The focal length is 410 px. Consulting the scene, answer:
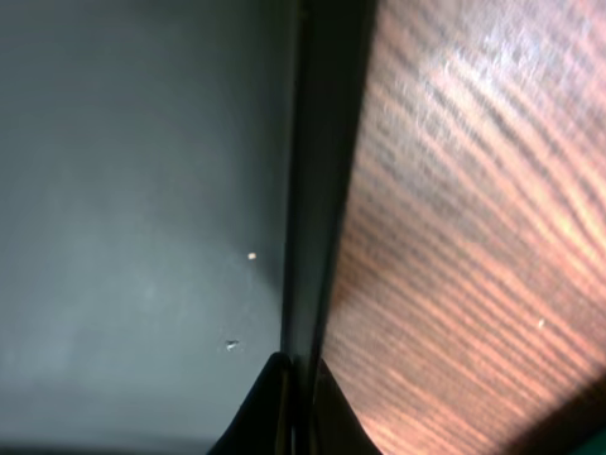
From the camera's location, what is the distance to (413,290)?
0.10m

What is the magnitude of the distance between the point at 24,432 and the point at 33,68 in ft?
0.36

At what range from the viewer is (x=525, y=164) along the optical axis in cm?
9.1

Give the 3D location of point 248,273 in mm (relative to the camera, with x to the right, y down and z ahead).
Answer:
(-13, 11, 100)

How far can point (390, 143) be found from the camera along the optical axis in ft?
0.29

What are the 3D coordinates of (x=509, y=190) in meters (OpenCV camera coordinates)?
(0.047, -0.008, 0.093)

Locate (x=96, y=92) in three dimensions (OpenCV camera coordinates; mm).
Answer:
(-42, -27, 83)

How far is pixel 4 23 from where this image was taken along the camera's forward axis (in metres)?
0.08

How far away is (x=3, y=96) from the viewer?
0.273ft

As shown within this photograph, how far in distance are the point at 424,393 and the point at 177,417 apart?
0.238ft

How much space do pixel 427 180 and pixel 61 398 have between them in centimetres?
11.9

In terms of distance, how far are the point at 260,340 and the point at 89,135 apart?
64 millimetres

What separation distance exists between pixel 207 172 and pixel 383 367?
0.230ft

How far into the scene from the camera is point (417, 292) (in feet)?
0.34

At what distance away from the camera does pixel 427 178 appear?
92 mm

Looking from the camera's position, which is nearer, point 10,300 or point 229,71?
point 229,71

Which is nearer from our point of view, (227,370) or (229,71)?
(229,71)

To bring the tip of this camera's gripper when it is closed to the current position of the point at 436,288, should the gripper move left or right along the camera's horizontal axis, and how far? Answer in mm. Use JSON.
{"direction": "right", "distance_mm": 35}

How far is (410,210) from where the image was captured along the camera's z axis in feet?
0.31

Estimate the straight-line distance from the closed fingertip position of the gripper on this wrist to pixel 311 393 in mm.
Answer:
23

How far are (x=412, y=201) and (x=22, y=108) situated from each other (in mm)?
86

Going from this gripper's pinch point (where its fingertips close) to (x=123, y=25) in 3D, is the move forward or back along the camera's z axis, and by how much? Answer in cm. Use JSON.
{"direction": "back", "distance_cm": 1.7}

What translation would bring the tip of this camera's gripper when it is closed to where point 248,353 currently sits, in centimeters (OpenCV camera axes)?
(-1.3, 0.0, 1.4)

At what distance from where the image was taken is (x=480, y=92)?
8.5cm
